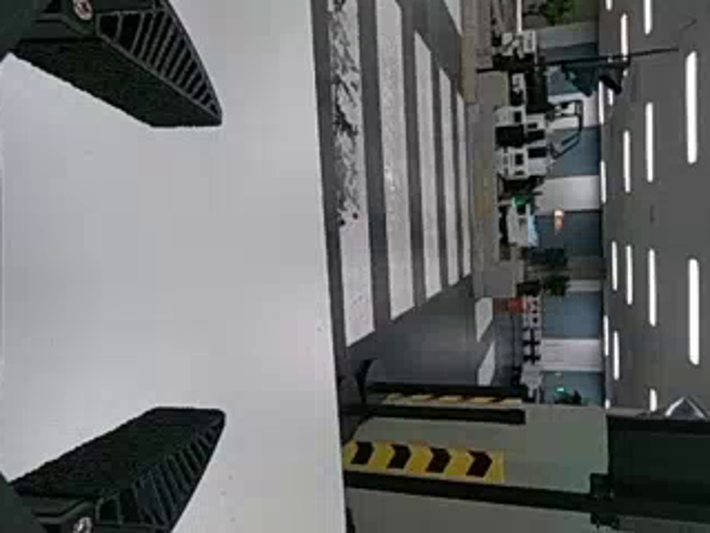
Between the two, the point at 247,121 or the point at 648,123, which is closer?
the point at 247,121

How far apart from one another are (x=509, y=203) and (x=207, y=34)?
8.87 meters

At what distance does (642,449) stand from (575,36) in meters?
13.26

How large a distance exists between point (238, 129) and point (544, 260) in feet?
40.50

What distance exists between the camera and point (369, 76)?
291.3 centimetres

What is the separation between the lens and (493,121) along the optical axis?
25.017 ft

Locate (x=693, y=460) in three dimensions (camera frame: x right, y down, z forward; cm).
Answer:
(92.8, 53.5, 123.0)

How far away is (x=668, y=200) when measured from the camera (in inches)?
251.76

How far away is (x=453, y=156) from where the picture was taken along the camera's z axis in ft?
17.44

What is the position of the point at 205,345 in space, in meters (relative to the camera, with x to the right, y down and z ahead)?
(-0.119, 0.063, 0.400)

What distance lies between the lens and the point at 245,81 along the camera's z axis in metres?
0.46

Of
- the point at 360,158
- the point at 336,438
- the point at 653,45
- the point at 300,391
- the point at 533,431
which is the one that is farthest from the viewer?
the point at 653,45

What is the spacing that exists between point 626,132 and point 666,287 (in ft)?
13.45

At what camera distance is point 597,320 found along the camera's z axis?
11495mm

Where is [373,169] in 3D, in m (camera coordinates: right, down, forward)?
(0.122, -0.593, 2.960)

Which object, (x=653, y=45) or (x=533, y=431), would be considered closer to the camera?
(x=533, y=431)

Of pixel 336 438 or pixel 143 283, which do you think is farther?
pixel 336 438

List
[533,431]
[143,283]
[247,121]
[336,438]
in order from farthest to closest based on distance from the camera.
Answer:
[533,431] → [336,438] → [247,121] → [143,283]

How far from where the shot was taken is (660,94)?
6610 millimetres

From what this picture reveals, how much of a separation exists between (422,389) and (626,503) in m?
1.48

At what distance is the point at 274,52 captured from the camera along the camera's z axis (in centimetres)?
50.4

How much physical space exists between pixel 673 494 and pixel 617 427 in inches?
8.26

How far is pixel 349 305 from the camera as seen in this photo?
8.432 ft
